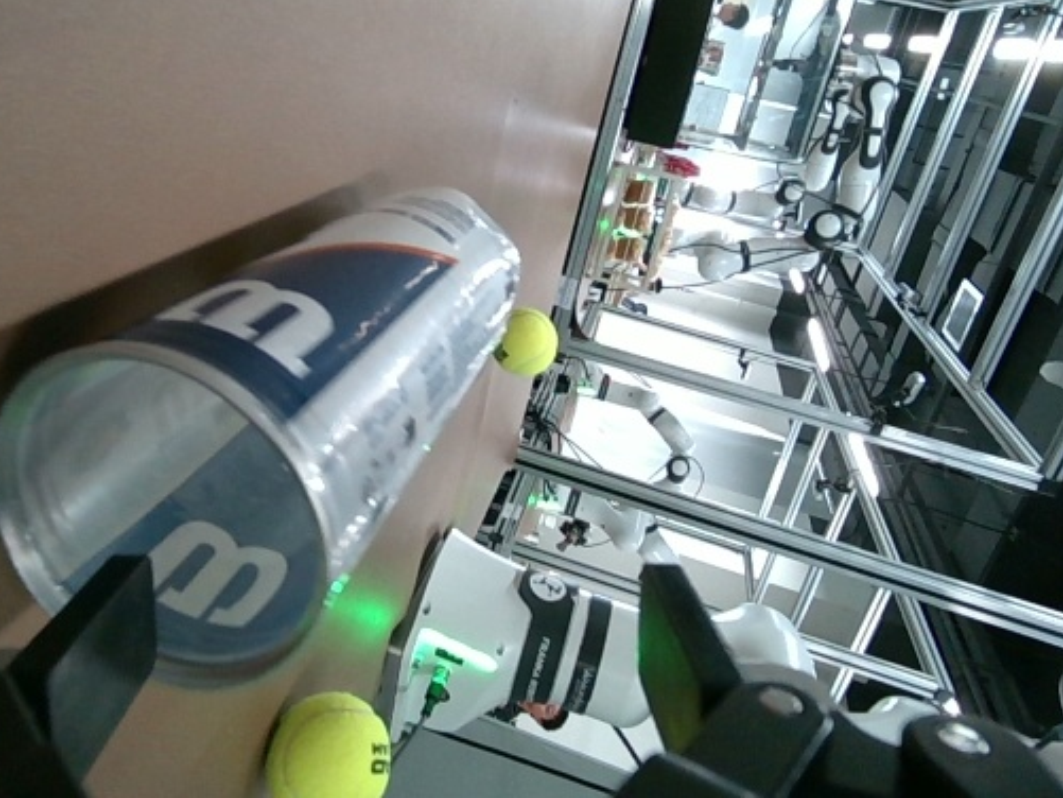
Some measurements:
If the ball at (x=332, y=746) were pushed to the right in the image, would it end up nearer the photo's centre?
yes
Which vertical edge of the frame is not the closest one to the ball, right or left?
right
